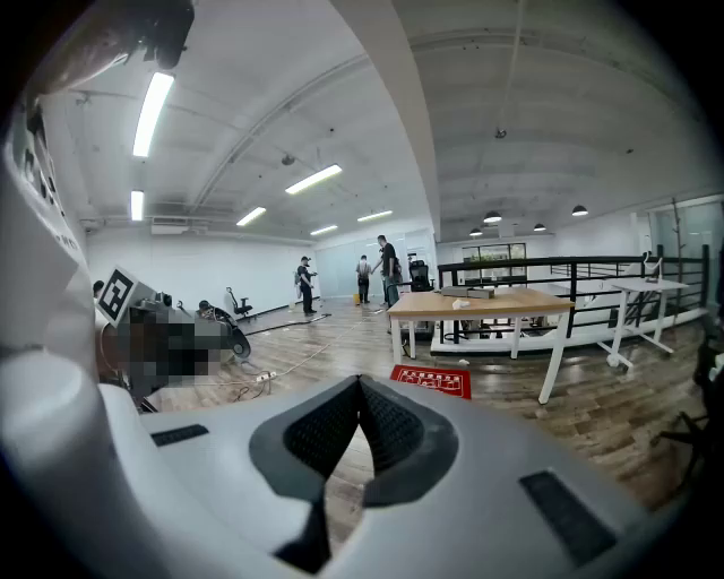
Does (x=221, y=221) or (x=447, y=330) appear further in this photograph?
(x=221, y=221)

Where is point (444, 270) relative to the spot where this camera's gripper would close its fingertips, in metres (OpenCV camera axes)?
(0.906, -0.294, 1.618)

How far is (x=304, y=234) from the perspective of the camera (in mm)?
6796

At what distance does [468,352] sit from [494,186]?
5.521 m

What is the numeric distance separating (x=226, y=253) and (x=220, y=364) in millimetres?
4049

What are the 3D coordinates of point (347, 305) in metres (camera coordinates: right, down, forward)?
(-0.411, 0.412, 5.482)

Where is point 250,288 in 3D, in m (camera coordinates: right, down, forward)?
(-3.674, -0.144, 5.141)

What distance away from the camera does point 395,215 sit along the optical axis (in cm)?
610.4

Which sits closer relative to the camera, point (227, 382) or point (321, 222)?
point (227, 382)

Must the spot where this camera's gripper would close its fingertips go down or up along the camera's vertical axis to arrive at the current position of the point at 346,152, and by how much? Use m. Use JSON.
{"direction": "up", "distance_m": 3.026}

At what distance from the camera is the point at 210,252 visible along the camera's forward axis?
4.092 m

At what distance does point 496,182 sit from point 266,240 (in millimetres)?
7895

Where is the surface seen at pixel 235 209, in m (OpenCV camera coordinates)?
(-3.861, -2.590, 4.296)

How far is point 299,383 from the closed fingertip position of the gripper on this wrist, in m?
1.825

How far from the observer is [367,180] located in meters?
4.260

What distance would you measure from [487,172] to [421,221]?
9.143ft

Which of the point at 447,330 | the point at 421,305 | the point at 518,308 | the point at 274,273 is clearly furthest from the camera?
the point at 274,273

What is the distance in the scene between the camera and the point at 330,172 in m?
2.563

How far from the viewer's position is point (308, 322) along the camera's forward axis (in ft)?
12.864

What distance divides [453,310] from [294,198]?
542.2 centimetres

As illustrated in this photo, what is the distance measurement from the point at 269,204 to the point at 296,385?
17.291 ft

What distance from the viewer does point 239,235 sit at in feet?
15.302

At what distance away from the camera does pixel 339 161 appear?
10.747 ft

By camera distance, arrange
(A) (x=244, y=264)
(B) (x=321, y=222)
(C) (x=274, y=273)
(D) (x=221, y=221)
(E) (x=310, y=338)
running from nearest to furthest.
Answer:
(E) (x=310, y=338), (D) (x=221, y=221), (A) (x=244, y=264), (C) (x=274, y=273), (B) (x=321, y=222)

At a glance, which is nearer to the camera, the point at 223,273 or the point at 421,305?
the point at 421,305

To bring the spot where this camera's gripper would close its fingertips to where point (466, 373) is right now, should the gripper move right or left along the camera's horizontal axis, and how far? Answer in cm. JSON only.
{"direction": "right", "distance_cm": 47.8}

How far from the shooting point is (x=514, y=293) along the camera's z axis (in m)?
1.048
